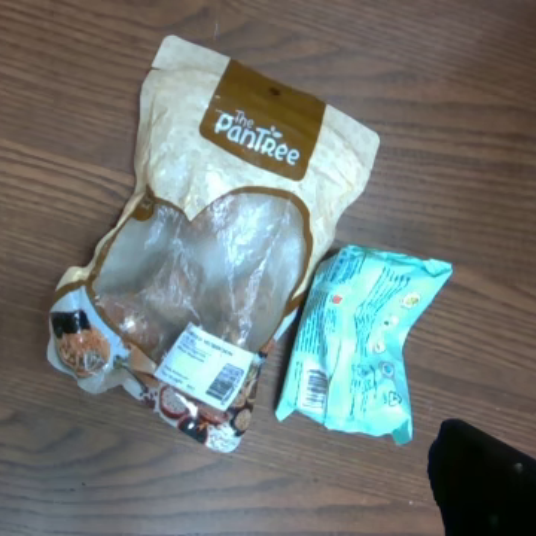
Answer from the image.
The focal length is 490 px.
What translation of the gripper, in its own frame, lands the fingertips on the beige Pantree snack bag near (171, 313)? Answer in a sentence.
You'd move 1.4 centimeters to the left, 7.2 centimeters down and 16.6 centimeters forward.
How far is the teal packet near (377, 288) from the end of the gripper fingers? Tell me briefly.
Around 22.0 centimeters, I'd say.
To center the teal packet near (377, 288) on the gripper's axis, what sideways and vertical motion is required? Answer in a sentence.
The sideways and vertical offset from the gripper's axis to the teal packet near (377, 288) is 10.6 centimeters to the right and 6.4 centimeters down.
